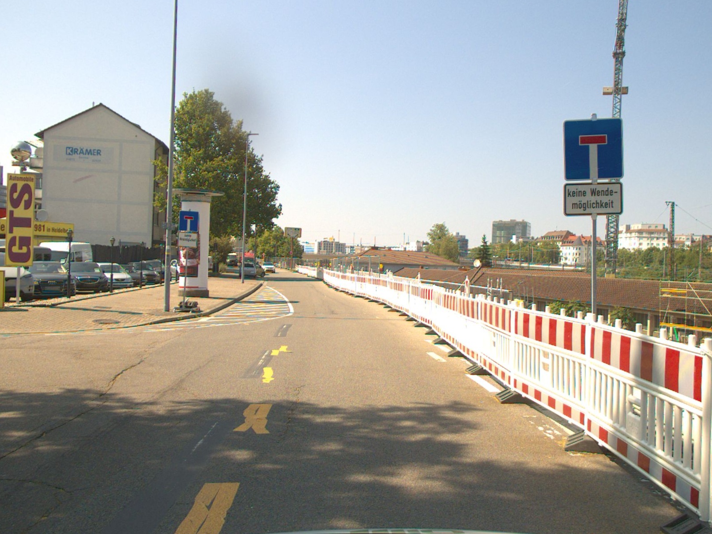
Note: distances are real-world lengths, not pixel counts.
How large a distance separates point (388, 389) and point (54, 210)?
65879 millimetres

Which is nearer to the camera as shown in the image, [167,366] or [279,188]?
[167,366]

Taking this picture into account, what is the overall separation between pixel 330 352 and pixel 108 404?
5.42 metres

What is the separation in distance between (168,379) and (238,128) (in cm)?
6596

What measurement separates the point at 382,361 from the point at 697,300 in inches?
1824

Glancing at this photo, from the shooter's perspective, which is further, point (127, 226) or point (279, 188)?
point (279, 188)

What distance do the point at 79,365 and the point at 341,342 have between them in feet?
17.4

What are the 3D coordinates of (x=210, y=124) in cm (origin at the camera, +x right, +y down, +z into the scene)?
(-1375, -1283, 6818)

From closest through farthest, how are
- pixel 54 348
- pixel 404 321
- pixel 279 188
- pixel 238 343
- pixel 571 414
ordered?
1. pixel 571 414
2. pixel 54 348
3. pixel 238 343
4. pixel 404 321
5. pixel 279 188

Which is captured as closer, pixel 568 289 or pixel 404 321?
pixel 404 321

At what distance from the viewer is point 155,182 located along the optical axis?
70.9m

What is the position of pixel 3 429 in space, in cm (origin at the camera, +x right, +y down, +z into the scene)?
(-321, 141, 661)

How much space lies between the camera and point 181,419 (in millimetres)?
7071

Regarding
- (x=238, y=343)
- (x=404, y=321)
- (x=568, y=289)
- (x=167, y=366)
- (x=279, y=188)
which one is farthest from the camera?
(x=279, y=188)

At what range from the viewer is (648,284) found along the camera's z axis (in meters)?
59.1

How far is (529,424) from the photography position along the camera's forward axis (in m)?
6.99

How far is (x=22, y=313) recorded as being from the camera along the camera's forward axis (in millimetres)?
20193

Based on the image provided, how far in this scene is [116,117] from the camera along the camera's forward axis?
68.5 meters

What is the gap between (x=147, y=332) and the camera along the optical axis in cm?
1715

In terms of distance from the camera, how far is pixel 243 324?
19.0m

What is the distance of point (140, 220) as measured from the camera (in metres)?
68.9

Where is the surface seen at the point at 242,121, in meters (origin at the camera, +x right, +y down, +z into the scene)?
(-11.54, -14.16, 73.33)

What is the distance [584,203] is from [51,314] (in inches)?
667
